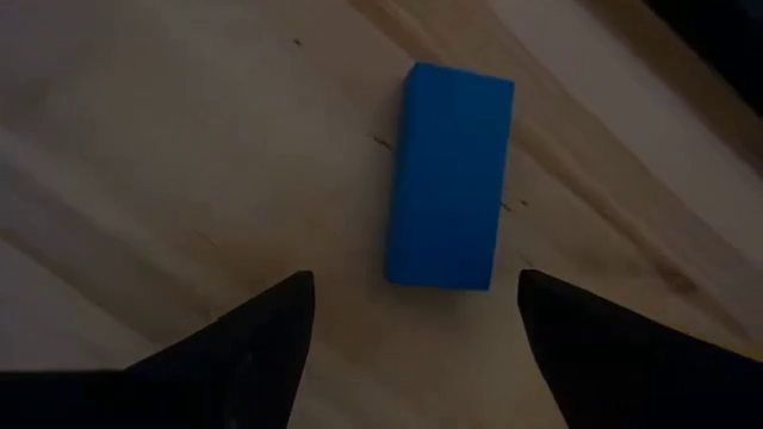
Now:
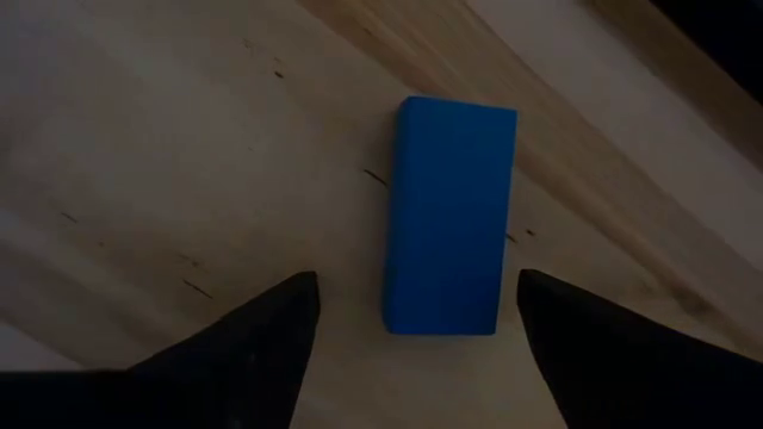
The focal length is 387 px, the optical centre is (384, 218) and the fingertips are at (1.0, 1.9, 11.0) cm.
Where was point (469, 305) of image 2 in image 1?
[464, 263]
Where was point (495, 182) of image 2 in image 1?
[492, 145]
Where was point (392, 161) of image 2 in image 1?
[399, 128]
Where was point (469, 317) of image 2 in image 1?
[464, 273]
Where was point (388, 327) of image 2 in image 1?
[389, 276]
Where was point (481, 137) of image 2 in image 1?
[480, 103]
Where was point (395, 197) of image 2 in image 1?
[399, 161]
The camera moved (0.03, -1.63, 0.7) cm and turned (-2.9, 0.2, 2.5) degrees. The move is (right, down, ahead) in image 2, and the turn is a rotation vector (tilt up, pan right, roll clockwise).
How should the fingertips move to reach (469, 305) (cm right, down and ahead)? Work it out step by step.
Match in image 1: (464, 263)
Lens distortion: small
With the camera's turn undone = (464, 263) rotated by (2.9, -0.2, -2.5) degrees = (464, 240)
Shift in y = 240 - 305 = -65 px
Pixels from centre = 240 - 218 = 22 px
Depth = (focal length * move down - pixels from centre * move ahead) / shift = (387 * (-1.63) - 22 * 0.7) / (-65) = (-630.81 - 15.4) / (-65) = -646.21 / (-65) = 9.9 cm
Right of the camera = (x - centre x) * depth / focal length = (469 - 384) * 9.9 / 387 = 2.2 cm
Down from the camera = (y - centre y) * depth / focal length = (305 - 218) * 9.9 / 387 = 2.2 cm
Offset = (right, down, depth) - fingertips = (2.2, 2.2, 9.9) - (1.0, 1.9, 11.0) = (1.2, 0.3, -1.1) cm
If I closed now, would that point be between the fingertips? yes
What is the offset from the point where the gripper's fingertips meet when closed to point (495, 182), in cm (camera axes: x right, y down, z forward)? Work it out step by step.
Match in image 1: (492, 145)
Lens distortion: small
With the camera's turn undone = (492, 145) rotated by (2.9, -0.2, -2.5) degrees = (488, 120)
Shift in y = 120 - 182 = -62 px
Pixels from centre = 120 - 218 = -98 px
Depth = (focal length * move down - pixels from centre * move ahead) / shift = (387 * (-1.63) - (-98) * 0.7) / (-62) = (-630.81 - (-68.6)) / (-62) = -562.21 / (-62) = 9.1 cm
Right of the camera = (x - centre x) * depth / focal length = (495 - 384) * 9.1 / 387 = 2.6 cm
Down from the camera = (y - centre y) * depth / focal length = (182 - 218) * 9.1 / 387 = -0.8 cm
Offset = (right, down, depth) - fingertips = (2.6, -0.8, 9.1) - (1.0, 1.9, 11.0) = (1.6, -2.7, -1.9) cm
If I closed now, would that point be between the fingertips? no
